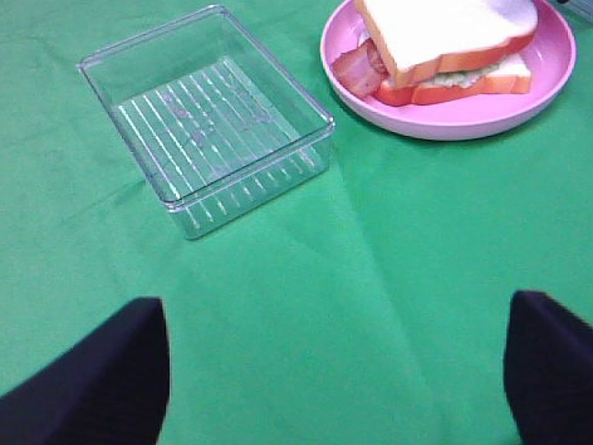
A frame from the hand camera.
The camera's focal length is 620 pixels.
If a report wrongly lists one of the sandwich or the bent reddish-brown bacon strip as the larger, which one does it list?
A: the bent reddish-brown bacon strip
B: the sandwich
A: the bent reddish-brown bacon strip
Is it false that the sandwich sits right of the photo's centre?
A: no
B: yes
A: no
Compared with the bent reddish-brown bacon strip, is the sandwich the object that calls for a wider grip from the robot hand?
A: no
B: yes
B: yes
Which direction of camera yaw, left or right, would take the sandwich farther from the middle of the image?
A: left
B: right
A: left
